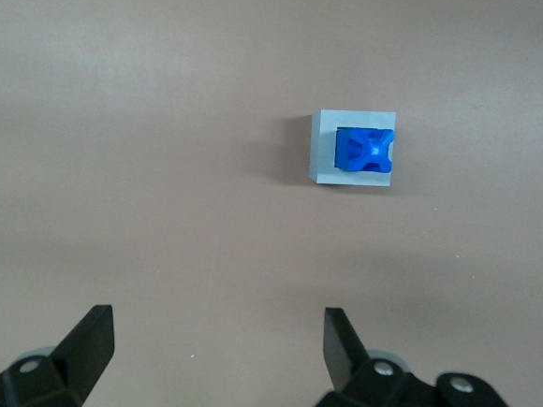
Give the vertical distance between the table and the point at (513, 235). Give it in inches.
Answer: about 0.0 inches
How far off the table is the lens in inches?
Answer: about 20.6 inches
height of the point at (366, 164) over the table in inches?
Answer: about 5.2 inches
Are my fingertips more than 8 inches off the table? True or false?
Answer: true
